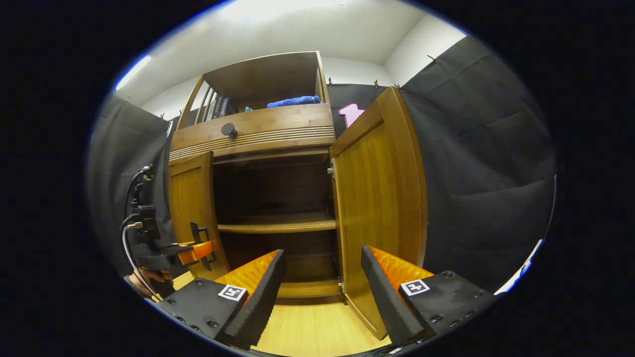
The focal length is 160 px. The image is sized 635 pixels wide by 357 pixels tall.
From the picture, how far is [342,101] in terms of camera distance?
0.375 metres

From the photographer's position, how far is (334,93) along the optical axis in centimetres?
37.4

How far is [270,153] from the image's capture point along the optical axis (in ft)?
0.486

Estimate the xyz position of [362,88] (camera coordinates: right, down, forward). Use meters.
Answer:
(0.136, -0.327, 0.397)

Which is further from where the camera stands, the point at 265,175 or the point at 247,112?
the point at 265,175

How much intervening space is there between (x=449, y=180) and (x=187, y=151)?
0.516 m

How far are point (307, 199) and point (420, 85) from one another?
50.4cm

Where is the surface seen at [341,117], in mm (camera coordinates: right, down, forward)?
(57, -186, 369)

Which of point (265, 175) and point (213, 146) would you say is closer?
point (213, 146)

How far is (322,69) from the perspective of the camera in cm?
17.7

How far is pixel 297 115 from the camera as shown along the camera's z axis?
0.147 metres

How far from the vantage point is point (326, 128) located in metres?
0.147

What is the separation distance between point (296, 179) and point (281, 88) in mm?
221

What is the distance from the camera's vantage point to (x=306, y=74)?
0.234 metres

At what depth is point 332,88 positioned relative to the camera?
14.76 inches

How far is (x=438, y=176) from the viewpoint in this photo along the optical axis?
0.336m

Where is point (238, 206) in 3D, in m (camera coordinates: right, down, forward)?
(-0.160, 0.053, 0.286)

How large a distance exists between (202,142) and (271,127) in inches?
3.35

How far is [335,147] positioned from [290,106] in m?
0.072

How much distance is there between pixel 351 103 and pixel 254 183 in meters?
0.339

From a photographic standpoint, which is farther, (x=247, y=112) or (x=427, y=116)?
(x=427, y=116)
